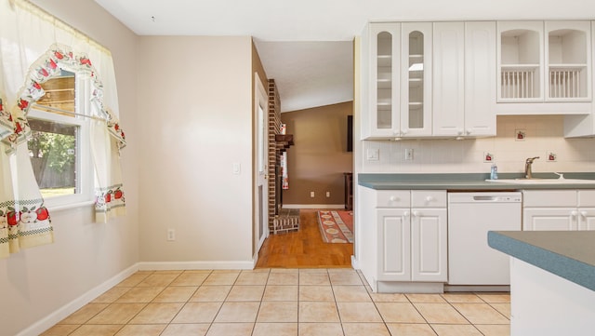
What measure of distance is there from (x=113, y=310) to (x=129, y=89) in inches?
72.0

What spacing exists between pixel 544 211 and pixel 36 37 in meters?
3.53

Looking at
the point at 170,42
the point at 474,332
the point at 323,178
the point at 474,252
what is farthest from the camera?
the point at 323,178

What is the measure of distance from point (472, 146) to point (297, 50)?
82.2 inches

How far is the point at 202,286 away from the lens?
2.47 meters

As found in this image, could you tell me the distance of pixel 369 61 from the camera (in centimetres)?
253

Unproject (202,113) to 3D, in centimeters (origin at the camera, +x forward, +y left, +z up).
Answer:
(284, 91, 52)

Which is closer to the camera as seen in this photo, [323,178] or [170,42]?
[170,42]

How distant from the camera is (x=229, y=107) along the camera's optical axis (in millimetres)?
2840

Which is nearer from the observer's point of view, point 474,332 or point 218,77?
point 474,332

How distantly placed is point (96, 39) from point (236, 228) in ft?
6.27

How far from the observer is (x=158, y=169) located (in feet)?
9.31

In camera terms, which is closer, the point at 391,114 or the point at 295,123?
the point at 391,114

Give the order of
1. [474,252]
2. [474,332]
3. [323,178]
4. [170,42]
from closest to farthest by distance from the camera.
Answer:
[474,332], [474,252], [170,42], [323,178]

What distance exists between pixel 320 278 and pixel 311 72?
290 centimetres

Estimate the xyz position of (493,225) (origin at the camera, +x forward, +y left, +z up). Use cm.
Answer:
(224, -147, -43)

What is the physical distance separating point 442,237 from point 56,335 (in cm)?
261

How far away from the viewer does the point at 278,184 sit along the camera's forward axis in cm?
533

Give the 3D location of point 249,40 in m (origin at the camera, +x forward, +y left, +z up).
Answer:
(2.84, 0.46, 1.21)

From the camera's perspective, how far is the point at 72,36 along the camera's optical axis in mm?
2018

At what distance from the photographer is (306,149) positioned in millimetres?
7285

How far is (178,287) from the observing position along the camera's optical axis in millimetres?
2461

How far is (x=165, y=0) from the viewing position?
2.25 meters
